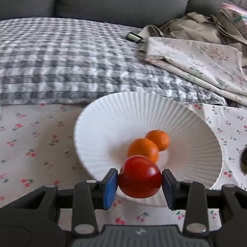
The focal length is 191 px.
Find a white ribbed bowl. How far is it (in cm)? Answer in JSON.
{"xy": [193, 130], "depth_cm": 30.7}
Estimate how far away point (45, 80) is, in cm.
30.5
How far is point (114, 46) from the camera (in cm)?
43.9
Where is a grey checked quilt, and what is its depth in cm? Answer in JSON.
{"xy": [53, 66], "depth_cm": 31.7}
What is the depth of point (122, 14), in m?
0.671
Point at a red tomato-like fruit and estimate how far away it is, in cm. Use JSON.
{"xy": [139, 176], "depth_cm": 13.5}
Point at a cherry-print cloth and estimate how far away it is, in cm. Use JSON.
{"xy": [2, 141], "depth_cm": 23.7}
